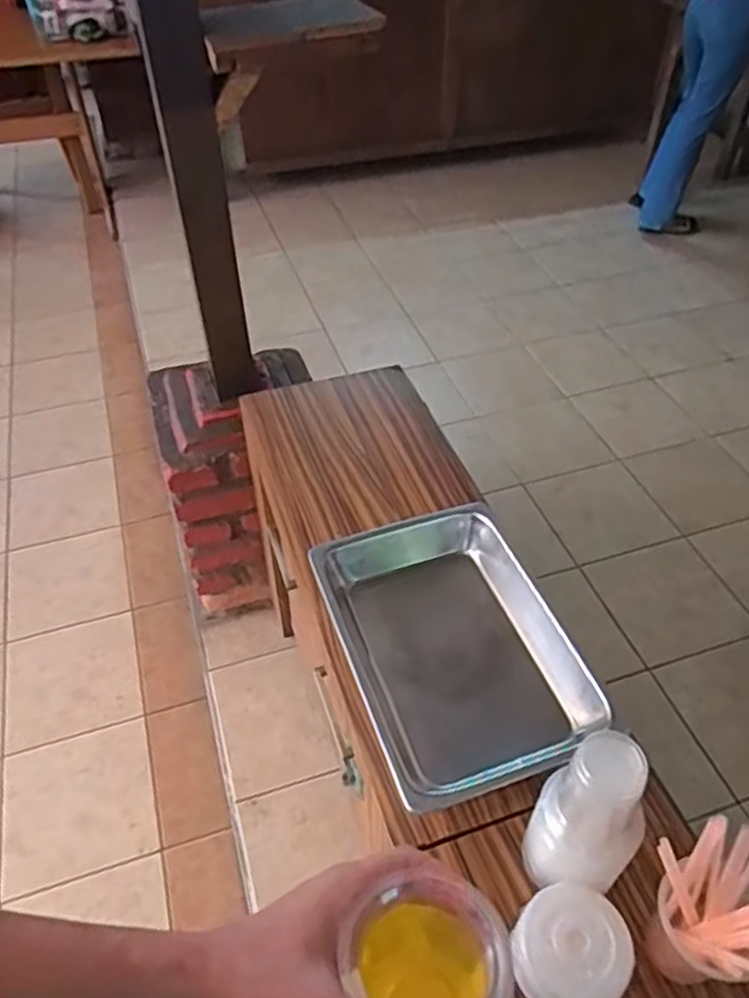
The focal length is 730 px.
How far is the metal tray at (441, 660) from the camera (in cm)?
87.0
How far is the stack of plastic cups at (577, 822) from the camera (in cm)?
64.1
